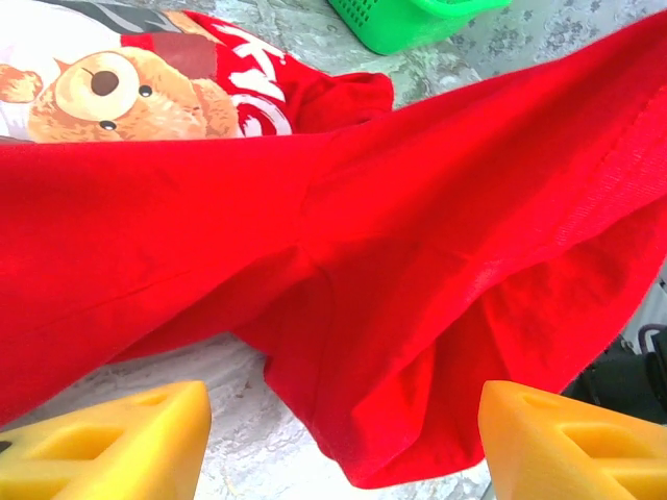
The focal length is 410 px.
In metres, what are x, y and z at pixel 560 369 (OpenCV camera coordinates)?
(0.068, 0.036, 0.124)

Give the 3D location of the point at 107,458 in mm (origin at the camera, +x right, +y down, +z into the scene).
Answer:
(-35, 31, 61)

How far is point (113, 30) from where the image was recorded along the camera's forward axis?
268mm

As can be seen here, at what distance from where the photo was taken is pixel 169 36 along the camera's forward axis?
28.0cm

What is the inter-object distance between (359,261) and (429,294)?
0.03 metres

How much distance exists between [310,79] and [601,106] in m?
0.30

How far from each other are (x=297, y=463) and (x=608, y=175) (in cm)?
22.9

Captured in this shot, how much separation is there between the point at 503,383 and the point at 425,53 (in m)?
0.56

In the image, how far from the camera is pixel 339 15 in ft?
1.57

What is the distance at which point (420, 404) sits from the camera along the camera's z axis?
15.8cm

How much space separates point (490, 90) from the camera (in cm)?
10.5

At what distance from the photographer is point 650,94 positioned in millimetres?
84

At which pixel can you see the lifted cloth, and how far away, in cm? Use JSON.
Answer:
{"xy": [365, 260], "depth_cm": 14.8}

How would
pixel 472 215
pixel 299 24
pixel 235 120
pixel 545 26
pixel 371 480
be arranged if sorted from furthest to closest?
1. pixel 545 26
2. pixel 299 24
3. pixel 235 120
4. pixel 371 480
5. pixel 472 215

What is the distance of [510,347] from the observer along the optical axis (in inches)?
5.26

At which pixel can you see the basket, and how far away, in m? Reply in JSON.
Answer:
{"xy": [406, 21], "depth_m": 0.432}

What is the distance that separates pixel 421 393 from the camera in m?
0.16

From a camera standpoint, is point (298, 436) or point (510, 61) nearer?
point (298, 436)

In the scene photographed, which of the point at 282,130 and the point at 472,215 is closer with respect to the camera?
the point at 472,215
